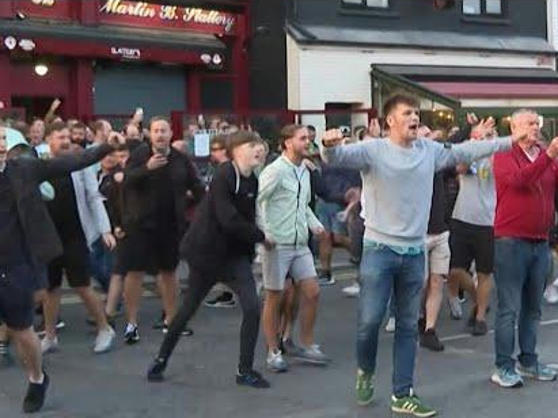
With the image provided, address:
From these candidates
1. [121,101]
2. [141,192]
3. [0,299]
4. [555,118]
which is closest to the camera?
[0,299]

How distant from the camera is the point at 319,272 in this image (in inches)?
567

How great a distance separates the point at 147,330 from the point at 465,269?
2949mm

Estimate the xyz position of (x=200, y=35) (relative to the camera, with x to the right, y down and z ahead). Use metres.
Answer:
(-1.51, -3.33, 22.59)

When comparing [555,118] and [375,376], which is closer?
[375,376]

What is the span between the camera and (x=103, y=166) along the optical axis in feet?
38.4

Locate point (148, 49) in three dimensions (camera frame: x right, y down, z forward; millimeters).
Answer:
(-2351, -2876, 21169)

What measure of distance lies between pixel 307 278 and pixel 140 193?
1924 mm

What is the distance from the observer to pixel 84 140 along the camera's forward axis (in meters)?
14.5

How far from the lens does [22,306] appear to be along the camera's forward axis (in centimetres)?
717

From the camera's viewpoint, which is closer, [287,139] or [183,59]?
[287,139]

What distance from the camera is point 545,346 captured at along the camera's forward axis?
31.3 ft

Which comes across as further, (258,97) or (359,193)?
(258,97)

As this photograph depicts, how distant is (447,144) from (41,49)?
1154 cm

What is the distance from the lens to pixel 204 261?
835 cm

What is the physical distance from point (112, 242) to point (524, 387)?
3588mm

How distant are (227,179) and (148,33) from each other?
531 inches

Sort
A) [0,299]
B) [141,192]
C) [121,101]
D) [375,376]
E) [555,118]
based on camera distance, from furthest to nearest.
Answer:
1. [555,118]
2. [121,101]
3. [141,192]
4. [375,376]
5. [0,299]

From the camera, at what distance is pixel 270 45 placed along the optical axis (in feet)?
76.4

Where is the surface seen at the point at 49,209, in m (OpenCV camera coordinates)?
(-1.90, 0.01, 9.67)

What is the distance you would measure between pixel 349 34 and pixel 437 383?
16312 mm

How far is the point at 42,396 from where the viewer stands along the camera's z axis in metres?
7.61

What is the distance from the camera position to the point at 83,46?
1998 cm
